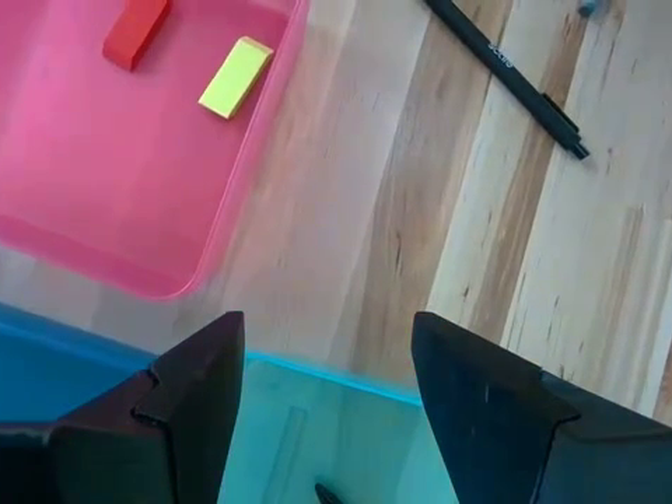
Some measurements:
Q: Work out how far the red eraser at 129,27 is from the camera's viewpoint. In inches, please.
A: Approximately 10.4 inches.
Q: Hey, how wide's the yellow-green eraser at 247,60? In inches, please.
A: Approximately 0.8 inches.
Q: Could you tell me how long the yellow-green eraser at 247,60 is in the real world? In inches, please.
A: Approximately 1.9 inches.
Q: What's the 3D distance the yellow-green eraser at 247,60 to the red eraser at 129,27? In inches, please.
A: Approximately 2.9 inches.
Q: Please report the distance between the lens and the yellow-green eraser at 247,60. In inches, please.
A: Approximately 10.2 inches.
